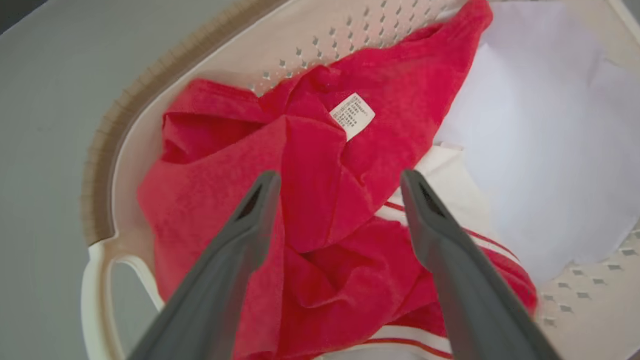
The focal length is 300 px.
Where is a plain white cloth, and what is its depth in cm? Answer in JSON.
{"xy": [551, 136], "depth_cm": 20.3}
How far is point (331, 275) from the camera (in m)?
0.182
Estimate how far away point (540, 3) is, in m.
0.179
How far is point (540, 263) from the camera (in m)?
0.195
